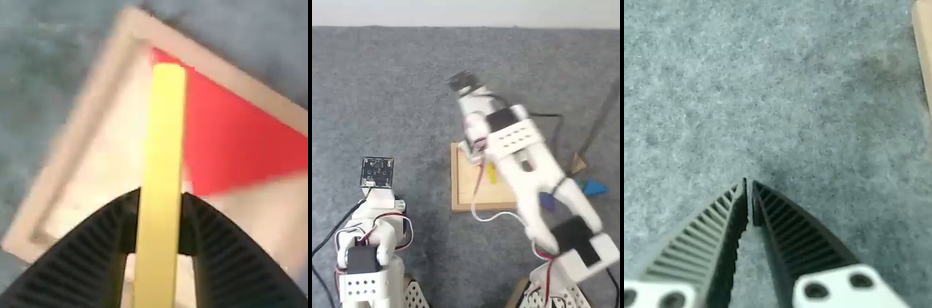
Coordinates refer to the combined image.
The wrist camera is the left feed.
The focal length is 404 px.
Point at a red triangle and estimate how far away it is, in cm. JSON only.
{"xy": [239, 138], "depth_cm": 17.3}
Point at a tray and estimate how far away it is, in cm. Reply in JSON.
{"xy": [63, 165], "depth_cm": 17.7}
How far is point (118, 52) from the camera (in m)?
0.167
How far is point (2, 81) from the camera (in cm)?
18.0
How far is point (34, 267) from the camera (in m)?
0.091
